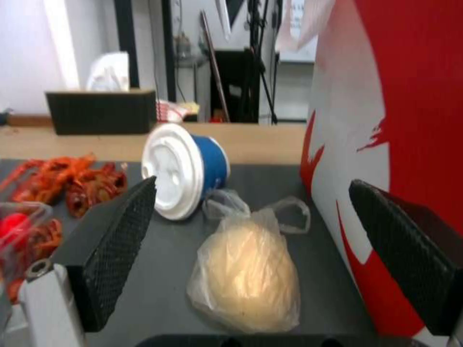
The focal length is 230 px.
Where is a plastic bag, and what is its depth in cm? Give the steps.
Position in the image: (245, 274)
Opposite edges: (197, 257), (295, 267)
Span in the image = sqrt((295 - 197)^2 + (267 - 257)^2) = 99 px
Actual span ≈ 8.2 cm
Depth = focal length * actual span / span in the image = 230 * 8.2 / 99 = 19.1 cm
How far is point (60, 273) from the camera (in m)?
0.066
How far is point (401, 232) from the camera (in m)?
0.086
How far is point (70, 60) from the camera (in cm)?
62.2
